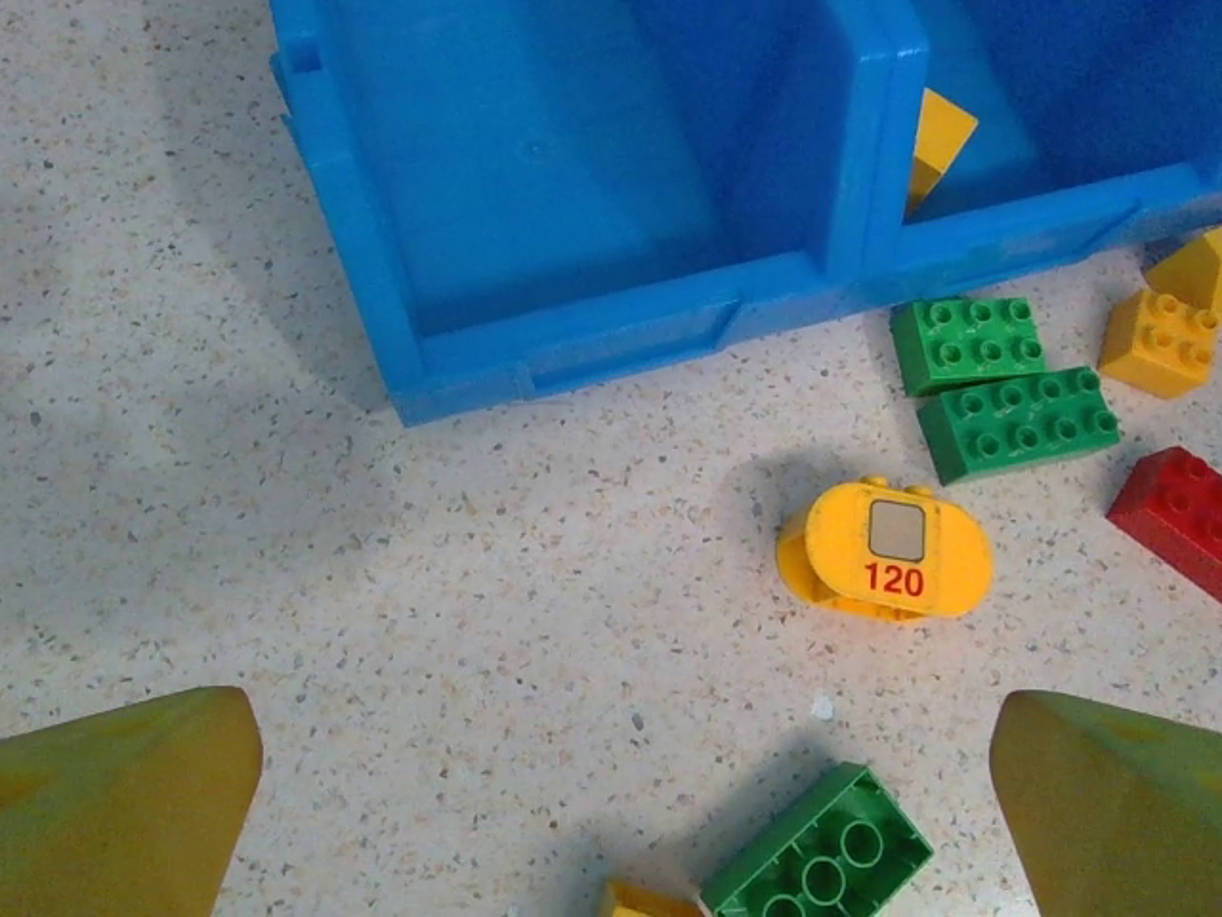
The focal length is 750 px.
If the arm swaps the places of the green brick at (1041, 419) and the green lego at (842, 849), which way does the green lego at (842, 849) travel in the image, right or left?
right

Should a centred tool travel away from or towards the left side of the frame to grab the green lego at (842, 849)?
away from

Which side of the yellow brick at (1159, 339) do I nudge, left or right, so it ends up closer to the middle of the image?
right

